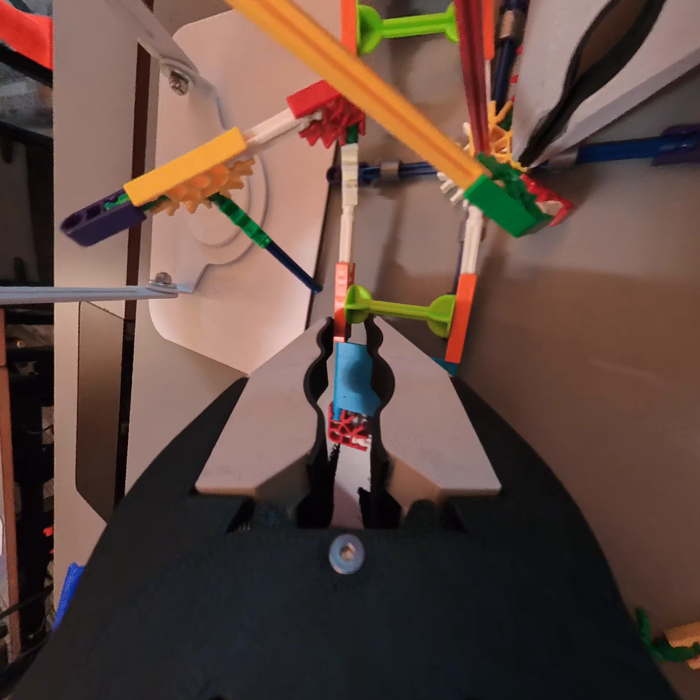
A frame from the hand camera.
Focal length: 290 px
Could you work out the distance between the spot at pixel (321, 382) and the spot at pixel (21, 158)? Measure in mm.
1349mm
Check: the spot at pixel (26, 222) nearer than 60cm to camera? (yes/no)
no
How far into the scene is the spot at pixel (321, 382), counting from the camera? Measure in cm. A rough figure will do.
11cm
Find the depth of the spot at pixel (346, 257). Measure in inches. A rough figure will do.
5in
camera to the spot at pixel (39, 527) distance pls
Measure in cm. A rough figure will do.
153cm
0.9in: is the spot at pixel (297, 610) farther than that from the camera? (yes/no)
yes
